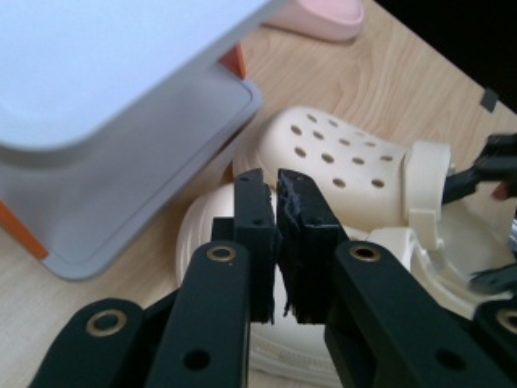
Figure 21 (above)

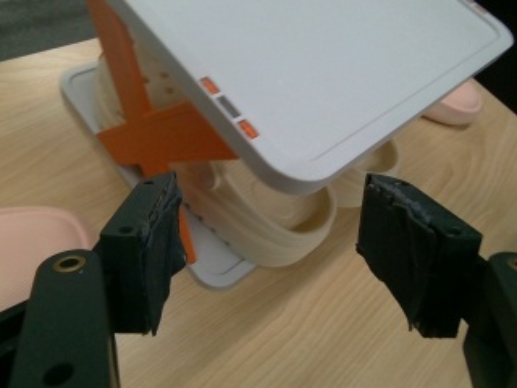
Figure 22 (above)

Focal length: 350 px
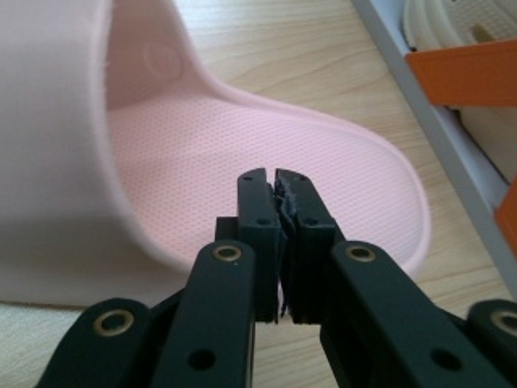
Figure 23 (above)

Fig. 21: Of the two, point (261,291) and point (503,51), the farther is point (503,51).
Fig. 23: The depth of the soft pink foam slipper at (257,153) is 0.147 m.
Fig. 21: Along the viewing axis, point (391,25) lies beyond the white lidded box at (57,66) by 0.412 m.
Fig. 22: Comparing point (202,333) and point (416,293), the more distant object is point (202,333).
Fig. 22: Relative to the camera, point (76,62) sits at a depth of 0.352 m.
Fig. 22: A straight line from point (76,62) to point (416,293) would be 0.387 m long.
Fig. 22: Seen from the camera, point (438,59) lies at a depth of 0.216 m.
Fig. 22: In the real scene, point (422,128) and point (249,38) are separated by 0.363 m, point to point.
